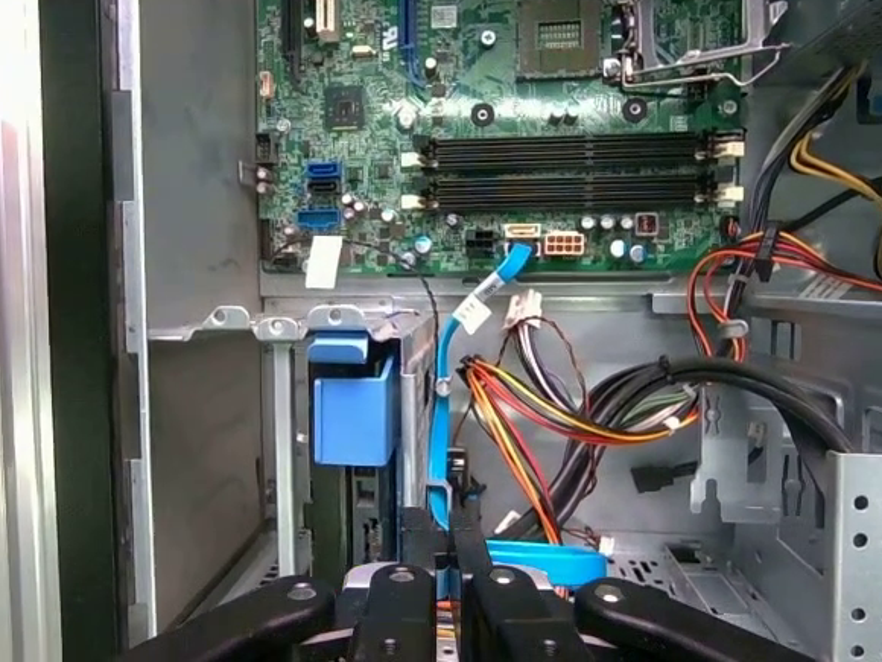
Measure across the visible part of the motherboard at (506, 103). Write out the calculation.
Physical span ≈ 24.8 cm
Opposite edges: (257, 103), (742, 103)
Apparent span = 742 - 257 = 485 px
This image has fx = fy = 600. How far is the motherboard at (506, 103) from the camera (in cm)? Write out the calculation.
Distance from the camera = focal length · physical span / apparent span = 600 · 24.8 / 485 = 30.7 cm
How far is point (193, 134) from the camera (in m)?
0.264
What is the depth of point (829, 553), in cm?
16.1
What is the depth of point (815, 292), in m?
0.259
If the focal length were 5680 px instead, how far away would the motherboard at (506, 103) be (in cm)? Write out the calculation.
Distance from the camera = focal length · physical span / apparent span = 5680 · 24.8 / 485 = 290.4 cm
